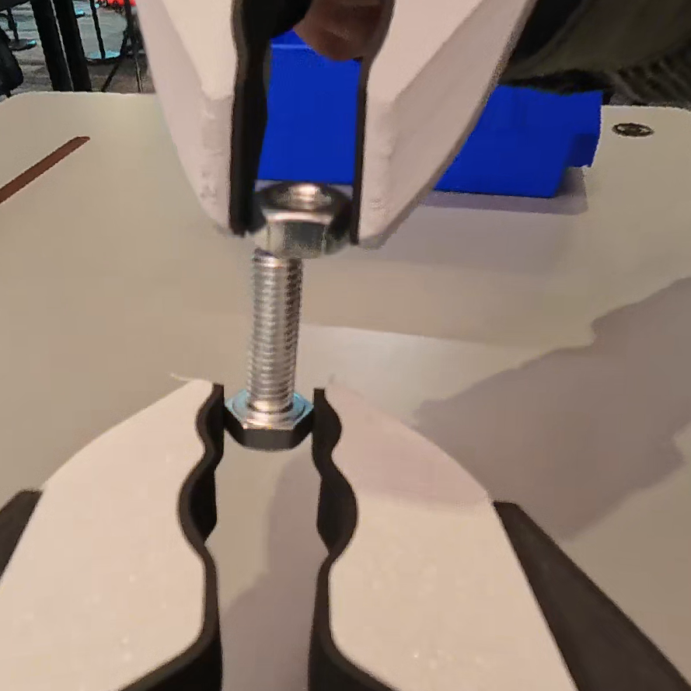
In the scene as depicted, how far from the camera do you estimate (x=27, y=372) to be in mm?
332

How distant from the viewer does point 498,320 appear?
0.382 metres

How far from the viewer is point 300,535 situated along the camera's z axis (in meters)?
0.247

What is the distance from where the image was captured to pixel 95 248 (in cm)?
45.6

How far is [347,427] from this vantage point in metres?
0.110

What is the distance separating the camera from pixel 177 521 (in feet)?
0.275

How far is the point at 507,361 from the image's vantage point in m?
0.349

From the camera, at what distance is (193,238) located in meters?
0.468

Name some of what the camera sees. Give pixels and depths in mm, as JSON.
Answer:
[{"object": "blue bin", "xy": [521, 144], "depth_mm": 497}, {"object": "silver nut", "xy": [294, 216], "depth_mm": 107}, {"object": "grey table", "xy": [618, 539], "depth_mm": 252}, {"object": "silver bolt", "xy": [274, 329], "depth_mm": 116}]
